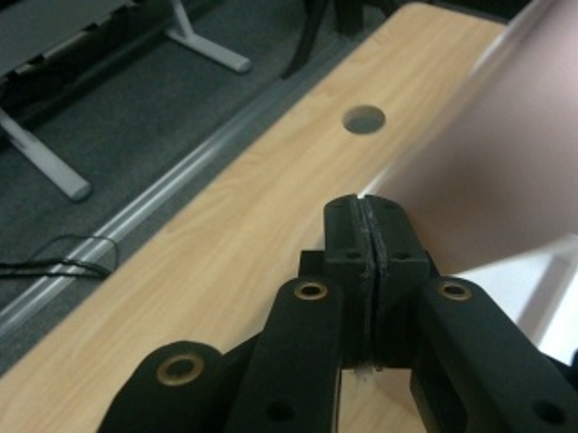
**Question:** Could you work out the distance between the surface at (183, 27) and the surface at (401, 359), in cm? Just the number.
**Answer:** 181.2

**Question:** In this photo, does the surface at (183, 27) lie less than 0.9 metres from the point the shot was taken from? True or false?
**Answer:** False.

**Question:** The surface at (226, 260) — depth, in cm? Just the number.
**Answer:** 37.4

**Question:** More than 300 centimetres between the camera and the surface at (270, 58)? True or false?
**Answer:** False.

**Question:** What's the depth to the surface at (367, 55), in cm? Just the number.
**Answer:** 51.5

